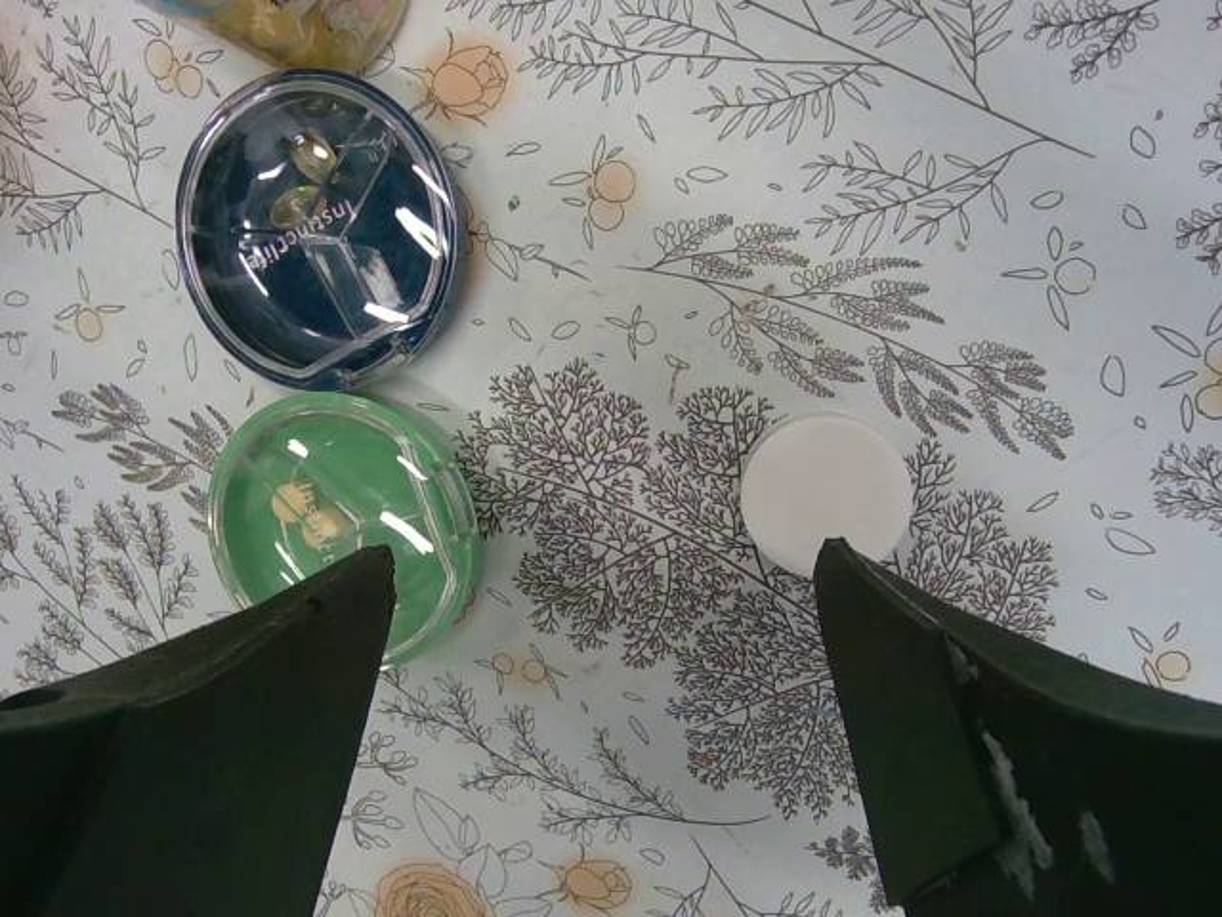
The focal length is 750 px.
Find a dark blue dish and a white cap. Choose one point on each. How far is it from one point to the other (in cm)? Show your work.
Dark blue dish: pixel (319, 253), depth ≈ 18.4 cm
White cap: pixel (825, 478), depth ≈ 17.2 cm
Offset across the image ≈ 13.3 cm
Depth offset = 18.4 - 17.2 = 1.2 cm
Distance = √(offset across the image² + depth offset²) = √(13.3² + 1.2²) = 13.4 cm
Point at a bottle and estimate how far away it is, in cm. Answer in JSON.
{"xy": [291, 33], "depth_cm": 16.1}
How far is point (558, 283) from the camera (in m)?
0.188
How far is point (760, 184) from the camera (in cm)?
17.4
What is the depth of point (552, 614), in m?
0.204
